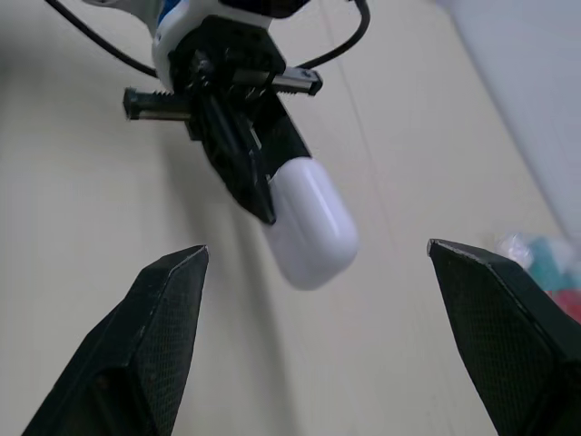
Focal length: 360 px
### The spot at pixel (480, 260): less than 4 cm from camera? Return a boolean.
false

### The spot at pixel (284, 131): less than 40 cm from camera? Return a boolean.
true

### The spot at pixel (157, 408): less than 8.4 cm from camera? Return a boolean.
true

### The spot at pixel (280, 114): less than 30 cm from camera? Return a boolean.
true

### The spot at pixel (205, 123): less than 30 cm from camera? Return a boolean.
true

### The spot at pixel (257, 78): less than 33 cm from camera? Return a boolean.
true

